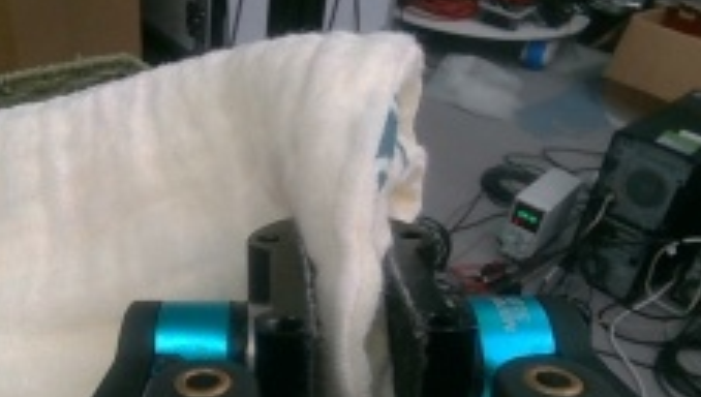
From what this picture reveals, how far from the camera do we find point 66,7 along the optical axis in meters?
1.636

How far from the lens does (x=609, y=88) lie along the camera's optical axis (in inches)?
106.17

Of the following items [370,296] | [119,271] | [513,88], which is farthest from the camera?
[513,88]

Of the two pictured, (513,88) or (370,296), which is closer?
(370,296)

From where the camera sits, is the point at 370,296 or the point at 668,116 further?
the point at 668,116

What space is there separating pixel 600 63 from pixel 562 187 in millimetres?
1466

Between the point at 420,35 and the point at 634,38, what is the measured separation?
77.4 centimetres

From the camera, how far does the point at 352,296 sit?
0.093 m

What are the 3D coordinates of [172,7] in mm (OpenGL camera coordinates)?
(-569, 603, -2134)

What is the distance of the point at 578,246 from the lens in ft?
5.115

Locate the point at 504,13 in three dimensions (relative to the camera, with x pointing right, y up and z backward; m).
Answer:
(0.562, 0.684, -2.677)

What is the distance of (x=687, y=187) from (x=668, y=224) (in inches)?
3.54

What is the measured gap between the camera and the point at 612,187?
4.854 ft

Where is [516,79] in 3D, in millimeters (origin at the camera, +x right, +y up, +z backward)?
(599, 433, -2622)

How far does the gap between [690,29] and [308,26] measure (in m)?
1.765

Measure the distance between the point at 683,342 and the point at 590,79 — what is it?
1.523 metres

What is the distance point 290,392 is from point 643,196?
1481 mm

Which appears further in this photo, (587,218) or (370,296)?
(587,218)

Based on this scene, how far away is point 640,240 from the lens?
1.470 m

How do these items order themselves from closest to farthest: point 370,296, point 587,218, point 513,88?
point 370,296 → point 587,218 → point 513,88

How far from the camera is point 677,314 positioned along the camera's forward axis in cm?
150.7

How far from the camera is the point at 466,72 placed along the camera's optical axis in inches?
98.72

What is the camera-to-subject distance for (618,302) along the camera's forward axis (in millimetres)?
1542
